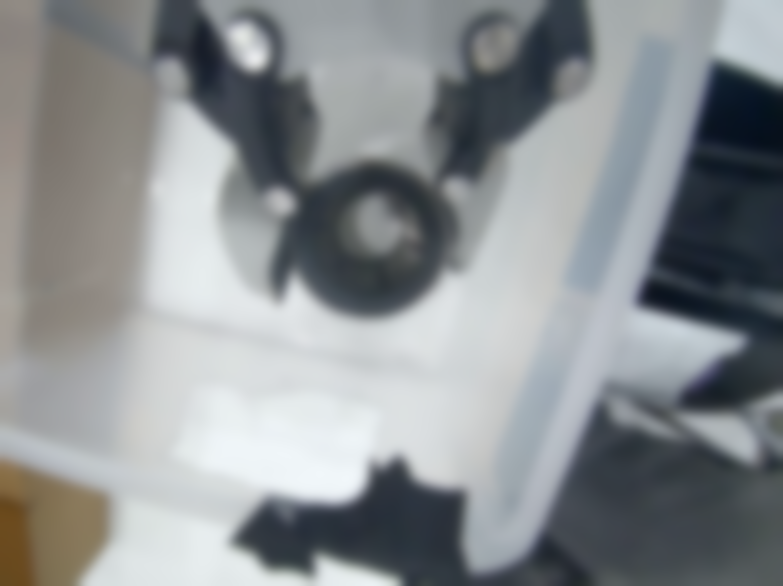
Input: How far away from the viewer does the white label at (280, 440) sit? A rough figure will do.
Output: Maybe 0.12m.
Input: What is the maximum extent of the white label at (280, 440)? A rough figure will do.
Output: around 0.07m
